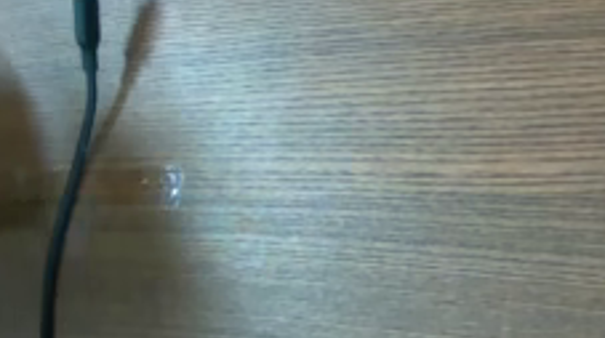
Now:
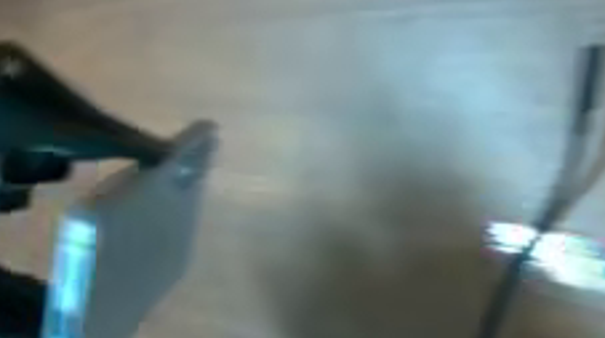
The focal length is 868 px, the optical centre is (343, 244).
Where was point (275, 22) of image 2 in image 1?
out of view
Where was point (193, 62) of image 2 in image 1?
out of view
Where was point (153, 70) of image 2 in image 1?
out of view
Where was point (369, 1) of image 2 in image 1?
out of view
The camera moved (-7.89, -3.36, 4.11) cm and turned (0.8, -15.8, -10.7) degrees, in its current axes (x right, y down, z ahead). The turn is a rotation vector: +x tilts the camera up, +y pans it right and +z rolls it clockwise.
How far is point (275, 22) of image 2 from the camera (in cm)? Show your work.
Match in image 1: out of view, so can't triangulate
Estimated depth ≈ 46.8 cm
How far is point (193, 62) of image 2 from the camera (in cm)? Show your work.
Match in image 1: out of view, so can't triangulate
Estimated depth ≈ 50.9 cm
